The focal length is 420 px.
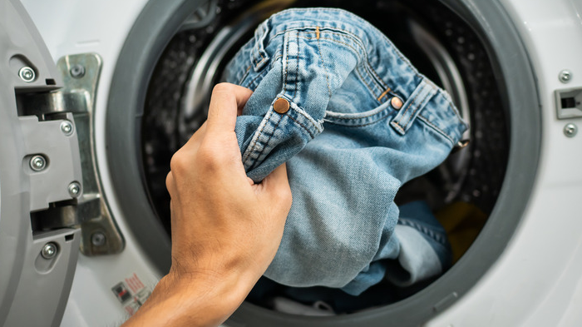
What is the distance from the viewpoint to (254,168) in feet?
1.59

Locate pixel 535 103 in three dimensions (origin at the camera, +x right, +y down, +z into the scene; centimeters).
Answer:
(34, -8, 57)

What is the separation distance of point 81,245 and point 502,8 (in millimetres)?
697

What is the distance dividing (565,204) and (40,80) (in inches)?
27.5

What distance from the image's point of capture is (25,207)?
505 mm

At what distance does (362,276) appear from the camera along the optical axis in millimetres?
628

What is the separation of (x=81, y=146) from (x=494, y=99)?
70cm

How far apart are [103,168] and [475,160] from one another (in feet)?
2.23

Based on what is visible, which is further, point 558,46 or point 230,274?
point 558,46

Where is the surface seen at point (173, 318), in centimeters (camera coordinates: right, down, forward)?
(-12, 16, 44)

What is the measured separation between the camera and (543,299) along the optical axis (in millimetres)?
576

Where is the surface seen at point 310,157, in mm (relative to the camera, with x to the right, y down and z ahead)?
(26, -8, 559)

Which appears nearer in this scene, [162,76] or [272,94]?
[272,94]

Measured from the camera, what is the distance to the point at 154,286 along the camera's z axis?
0.63m

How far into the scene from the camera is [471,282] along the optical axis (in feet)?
1.95

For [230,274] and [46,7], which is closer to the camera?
[230,274]

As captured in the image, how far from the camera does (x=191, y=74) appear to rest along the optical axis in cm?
86

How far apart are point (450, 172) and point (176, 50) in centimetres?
61

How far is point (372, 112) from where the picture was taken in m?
0.59

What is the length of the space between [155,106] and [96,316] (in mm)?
378

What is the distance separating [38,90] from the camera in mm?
529

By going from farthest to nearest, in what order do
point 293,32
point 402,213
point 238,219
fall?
point 402,213
point 293,32
point 238,219

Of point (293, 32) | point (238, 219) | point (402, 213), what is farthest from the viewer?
point (402, 213)
